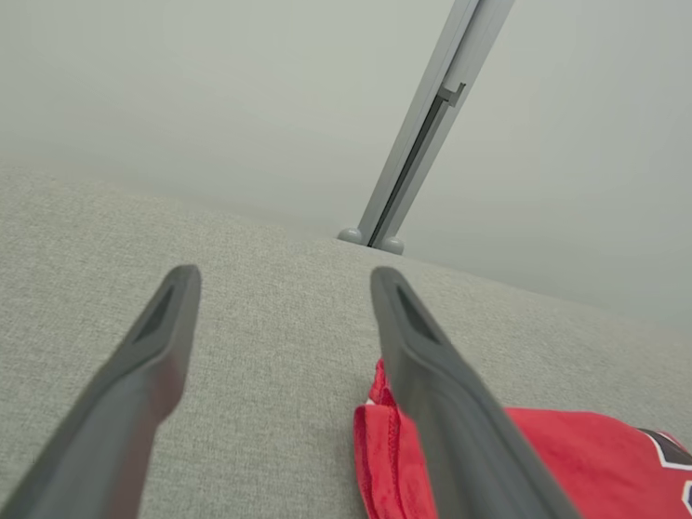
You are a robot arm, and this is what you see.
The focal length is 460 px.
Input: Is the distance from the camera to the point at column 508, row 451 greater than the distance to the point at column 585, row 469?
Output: No.
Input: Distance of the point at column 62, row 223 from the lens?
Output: 31.8 cm.
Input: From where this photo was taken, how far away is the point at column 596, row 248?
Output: 83.8 cm.
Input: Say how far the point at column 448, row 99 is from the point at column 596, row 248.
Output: 39.5 cm.
